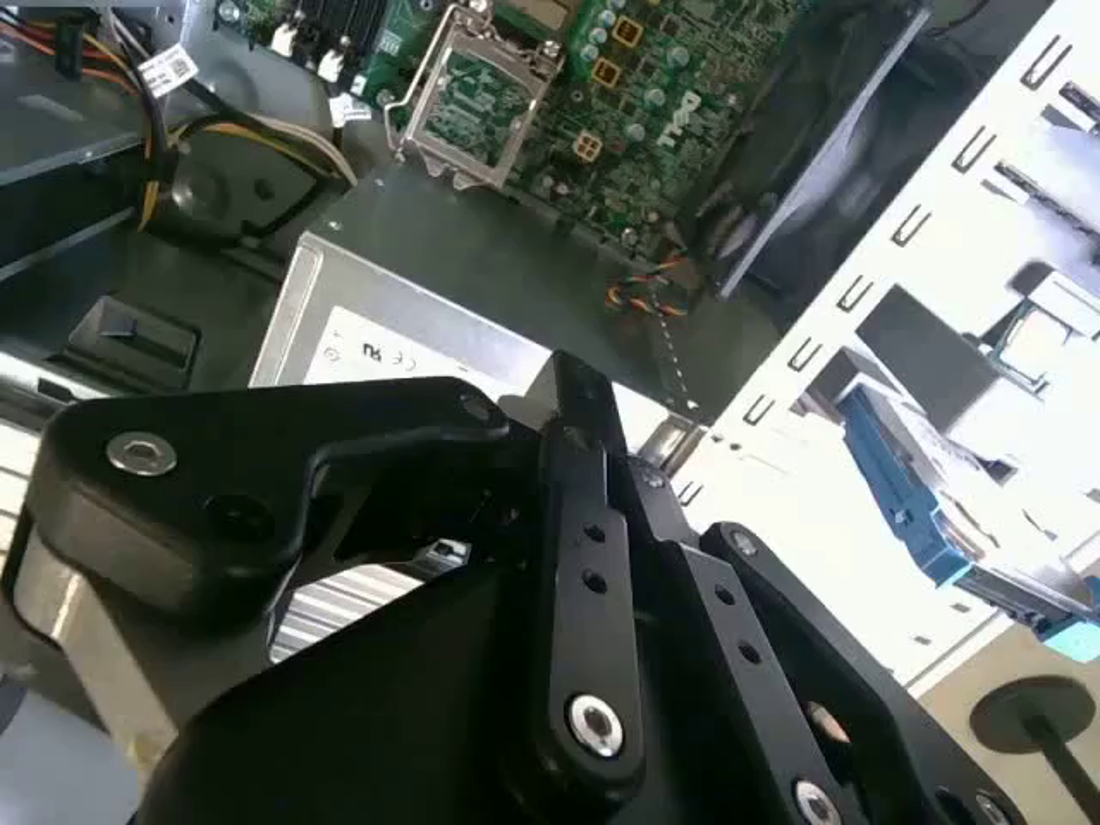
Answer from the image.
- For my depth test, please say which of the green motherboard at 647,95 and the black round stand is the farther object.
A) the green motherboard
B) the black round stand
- B) the black round stand
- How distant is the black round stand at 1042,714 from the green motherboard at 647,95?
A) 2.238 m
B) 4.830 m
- A) 2.238 m
